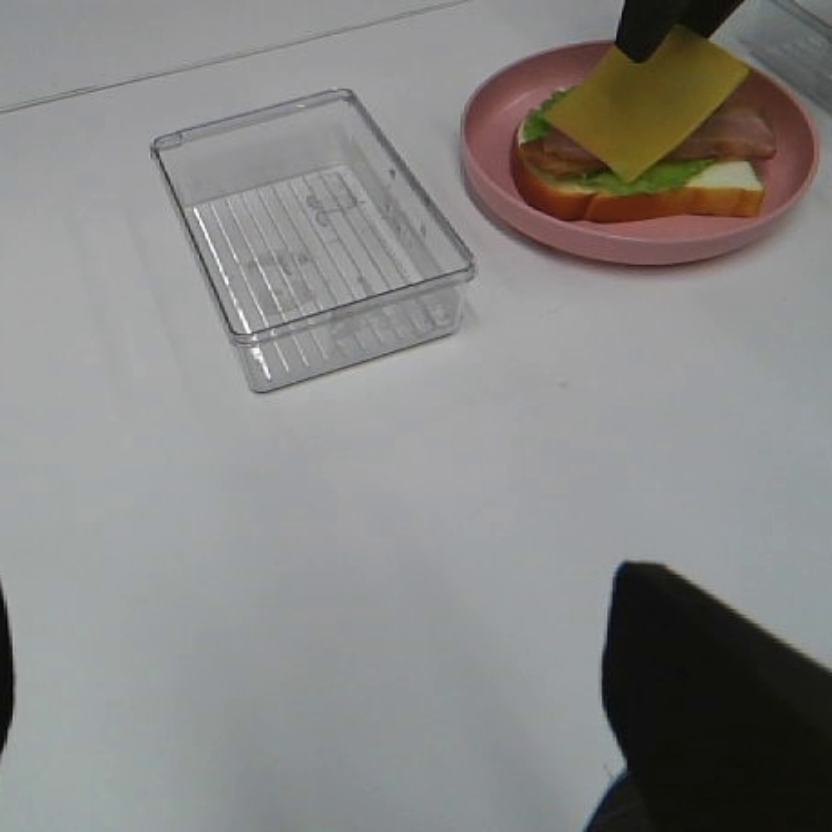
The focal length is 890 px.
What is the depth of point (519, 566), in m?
0.397
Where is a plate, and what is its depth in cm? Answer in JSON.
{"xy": [499, 104], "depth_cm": 60.5}
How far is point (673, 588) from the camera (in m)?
0.108
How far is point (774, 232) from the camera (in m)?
0.526
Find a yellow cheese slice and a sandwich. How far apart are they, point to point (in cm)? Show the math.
Yellow cheese slice: pixel (631, 109), depth ~ 52.4 cm
Sandwich: pixel (709, 176), depth ~ 52.3 cm
Gap in the image plane ~ 6.0 cm
Depth gap = 52.4 - 52.3 = 0.1 cm
Straight-line distance = sqrt(gap in the image plane**2 + depth gap**2) = sqrt(6.0**2 + 0.1**2) = 6.0 cm
